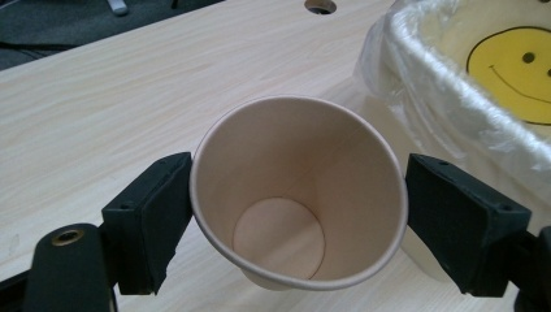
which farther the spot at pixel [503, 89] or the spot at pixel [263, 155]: spot at pixel [503, 89]
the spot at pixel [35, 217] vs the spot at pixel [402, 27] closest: spot at pixel [402, 27]
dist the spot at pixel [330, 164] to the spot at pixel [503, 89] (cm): 21
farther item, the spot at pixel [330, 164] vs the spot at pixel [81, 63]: spot at pixel [81, 63]
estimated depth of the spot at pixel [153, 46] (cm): 36
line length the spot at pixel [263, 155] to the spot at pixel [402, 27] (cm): 10
